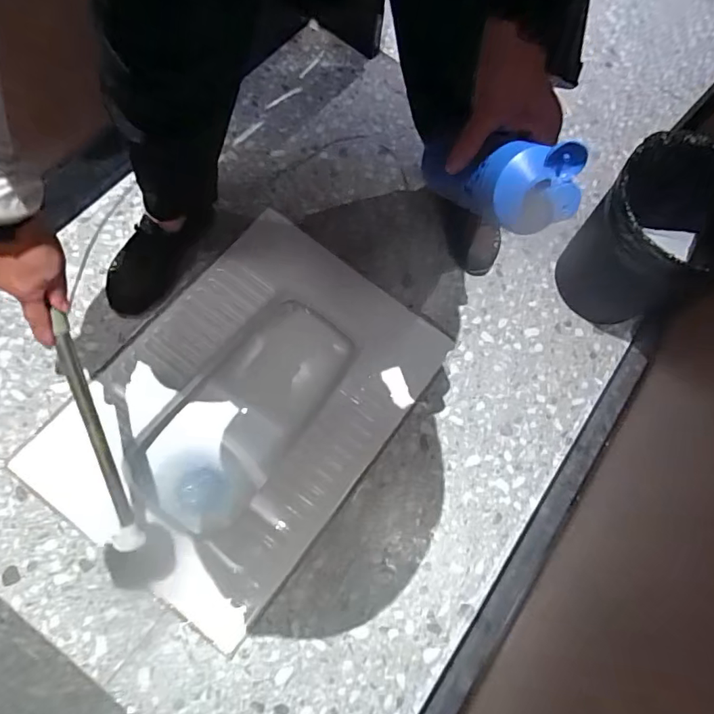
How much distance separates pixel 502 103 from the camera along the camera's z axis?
37.6 centimetres

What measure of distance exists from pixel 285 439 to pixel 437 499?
260mm

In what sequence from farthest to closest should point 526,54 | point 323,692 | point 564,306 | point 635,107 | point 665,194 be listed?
point 635,107 > point 564,306 > point 665,194 > point 323,692 > point 526,54

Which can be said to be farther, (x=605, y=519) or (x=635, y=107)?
(x=635, y=107)

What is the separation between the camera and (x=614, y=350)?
83.8 centimetres

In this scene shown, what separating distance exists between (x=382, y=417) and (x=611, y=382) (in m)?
0.398

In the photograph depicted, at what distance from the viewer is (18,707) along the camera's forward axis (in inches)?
20.85

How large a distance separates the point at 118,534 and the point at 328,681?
35.0 centimetres

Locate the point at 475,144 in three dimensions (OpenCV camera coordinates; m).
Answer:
(0.096, -0.171, 0.388)

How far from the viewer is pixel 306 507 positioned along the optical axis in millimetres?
750

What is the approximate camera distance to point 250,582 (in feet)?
2.335

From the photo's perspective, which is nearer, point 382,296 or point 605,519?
point 605,519

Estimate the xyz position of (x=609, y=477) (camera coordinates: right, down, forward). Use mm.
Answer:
(323, 153, 614)

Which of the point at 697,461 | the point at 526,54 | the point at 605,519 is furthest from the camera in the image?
the point at 605,519

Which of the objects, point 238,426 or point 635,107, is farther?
point 635,107

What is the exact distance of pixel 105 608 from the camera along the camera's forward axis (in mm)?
679

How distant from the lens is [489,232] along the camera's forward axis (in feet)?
2.917

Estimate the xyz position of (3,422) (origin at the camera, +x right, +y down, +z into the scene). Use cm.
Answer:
(-53.0, 9.8, 74.9)

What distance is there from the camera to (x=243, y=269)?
2.761 feet

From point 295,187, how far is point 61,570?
0.709m

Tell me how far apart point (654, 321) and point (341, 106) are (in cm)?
70.3

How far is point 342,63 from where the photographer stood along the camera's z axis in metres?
0.995

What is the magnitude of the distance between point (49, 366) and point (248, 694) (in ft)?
1.855
